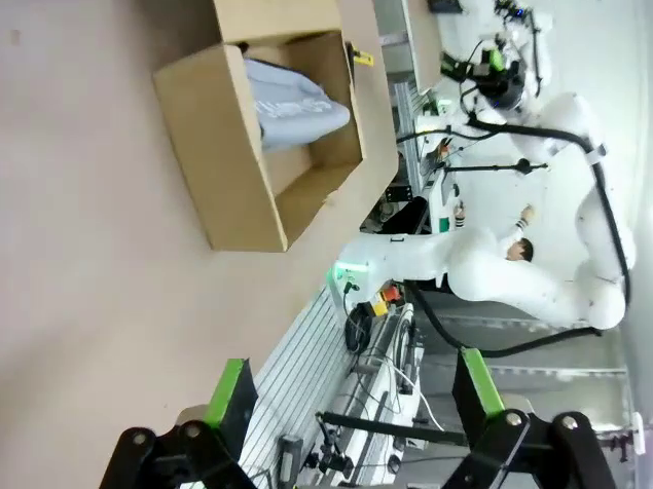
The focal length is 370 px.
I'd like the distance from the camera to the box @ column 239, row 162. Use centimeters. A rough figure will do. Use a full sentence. The distance between the lens and the box @ column 239, row 162 is 29 centimeters.
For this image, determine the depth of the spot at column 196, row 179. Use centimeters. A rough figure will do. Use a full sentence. The picture puts the spot at column 196, row 179 at a depth of 32 centimeters.
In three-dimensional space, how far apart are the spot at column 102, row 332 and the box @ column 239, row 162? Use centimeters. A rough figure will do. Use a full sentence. The spot at column 102, row 332 and the box @ column 239, row 162 sit about 17 centimeters from each other.
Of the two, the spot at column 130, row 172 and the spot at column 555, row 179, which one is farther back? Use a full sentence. Comparing how far the spot at column 130, row 172 and the spot at column 555, row 179 are from the camera, the farther is the spot at column 555, row 179.
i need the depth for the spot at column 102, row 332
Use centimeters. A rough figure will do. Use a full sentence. The z-distance from the camera to the spot at column 102, row 332 is 25 centimeters.
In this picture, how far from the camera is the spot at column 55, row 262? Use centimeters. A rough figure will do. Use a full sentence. The camera sees the spot at column 55, row 262 at a depth of 21 centimeters.
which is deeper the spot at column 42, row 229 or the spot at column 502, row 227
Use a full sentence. Of the spot at column 42, row 229 and the spot at column 502, row 227, the more distant from the viewpoint is the spot at column 502, row 227.
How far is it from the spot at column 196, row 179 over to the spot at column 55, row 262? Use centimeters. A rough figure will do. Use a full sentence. In the real scene, the spot at column 196, row 179 and the spot at column 55, row 262 are separated by 15 centimeters, point to point.
